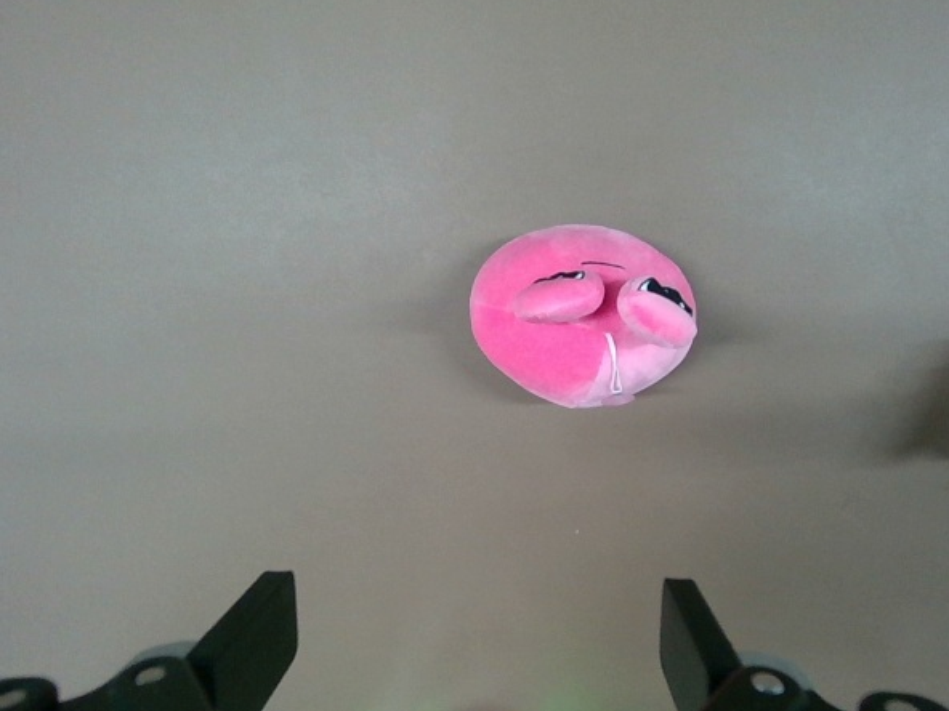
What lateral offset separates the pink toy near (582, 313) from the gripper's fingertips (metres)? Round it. Approximately 0.05 metres to the right.
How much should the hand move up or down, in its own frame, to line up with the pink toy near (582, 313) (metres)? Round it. Move the gripper 0.09 metres up.
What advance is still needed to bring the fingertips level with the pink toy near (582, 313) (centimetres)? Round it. 26 centimetres or so.
